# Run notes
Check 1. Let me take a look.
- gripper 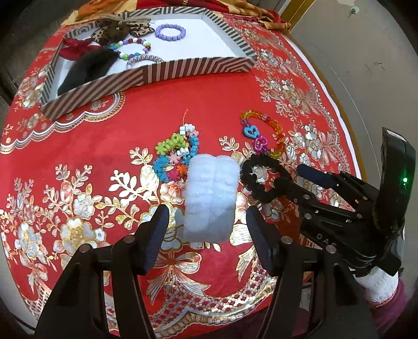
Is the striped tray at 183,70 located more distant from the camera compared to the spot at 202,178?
Yes.

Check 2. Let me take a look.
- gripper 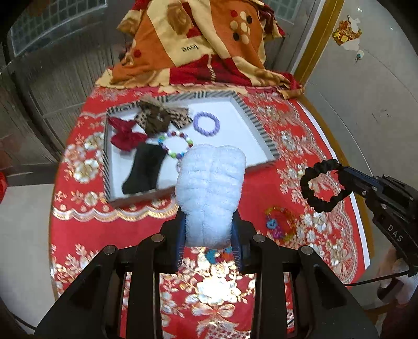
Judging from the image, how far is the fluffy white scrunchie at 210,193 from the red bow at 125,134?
Approximately 25.7 cm.

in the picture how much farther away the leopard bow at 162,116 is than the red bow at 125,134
The leopard bow at 162,116 sits 5.0 cm further back.

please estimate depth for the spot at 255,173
I'd say 31.9 cm.

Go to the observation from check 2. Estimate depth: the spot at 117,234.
I'd say 22.0 cm.

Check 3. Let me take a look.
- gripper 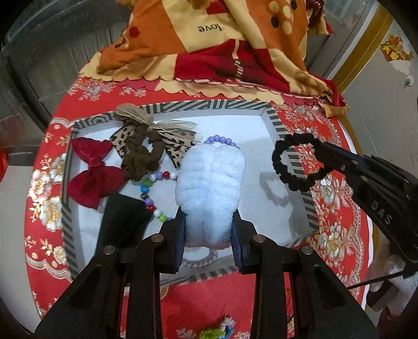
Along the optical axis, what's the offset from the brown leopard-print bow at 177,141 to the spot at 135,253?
That's about -14.8 cm.

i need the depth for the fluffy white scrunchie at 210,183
About 10.5 cm.

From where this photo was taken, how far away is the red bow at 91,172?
About 16.6 cm from the camera.

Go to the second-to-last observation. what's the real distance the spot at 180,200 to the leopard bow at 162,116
Approximately 27.8 cm.

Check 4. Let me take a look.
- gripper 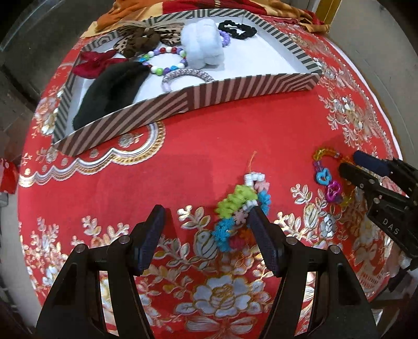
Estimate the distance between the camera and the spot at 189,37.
14.3 cm.

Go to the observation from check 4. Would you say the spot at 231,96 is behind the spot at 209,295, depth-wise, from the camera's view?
Yes.

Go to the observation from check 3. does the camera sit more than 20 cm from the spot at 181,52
Yes.

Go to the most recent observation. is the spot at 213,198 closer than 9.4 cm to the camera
No.

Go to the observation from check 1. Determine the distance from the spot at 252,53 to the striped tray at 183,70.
The distance is about 12.9 cm.

